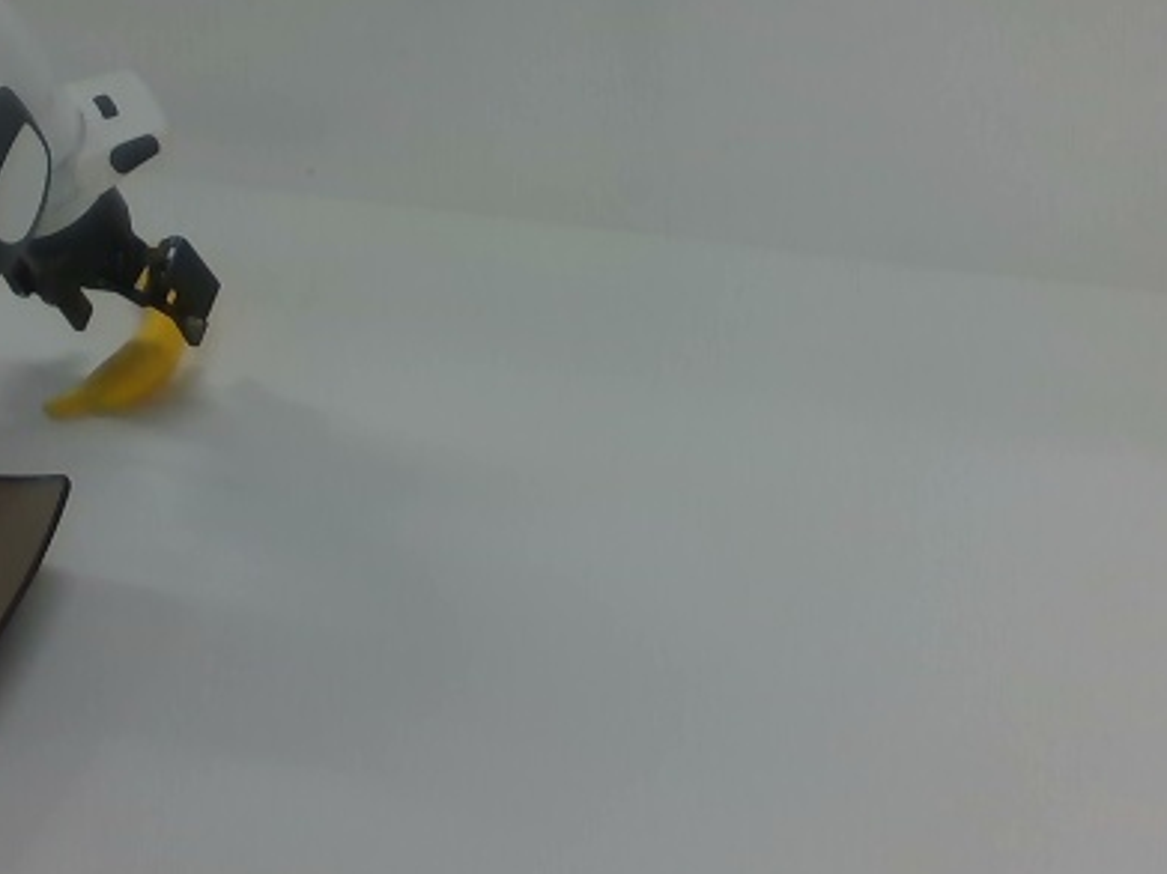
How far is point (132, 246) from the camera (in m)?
1.18
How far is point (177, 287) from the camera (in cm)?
118.0
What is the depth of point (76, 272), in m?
1.16
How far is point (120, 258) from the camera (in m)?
1.17
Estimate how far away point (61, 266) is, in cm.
115.0
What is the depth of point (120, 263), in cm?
117.8
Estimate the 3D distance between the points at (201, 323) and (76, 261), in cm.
12.1
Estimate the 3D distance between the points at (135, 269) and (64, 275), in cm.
4.8
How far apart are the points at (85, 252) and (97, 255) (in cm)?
1.0
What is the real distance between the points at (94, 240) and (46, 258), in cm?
3.2
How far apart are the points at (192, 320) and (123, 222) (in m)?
0.10
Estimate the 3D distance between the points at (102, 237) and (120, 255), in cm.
2.7
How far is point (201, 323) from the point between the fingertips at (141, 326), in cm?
5.9
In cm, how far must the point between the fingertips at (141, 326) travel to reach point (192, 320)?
6.2
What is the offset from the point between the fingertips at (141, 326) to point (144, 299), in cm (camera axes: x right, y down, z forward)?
1.2, -1.9, -7.5
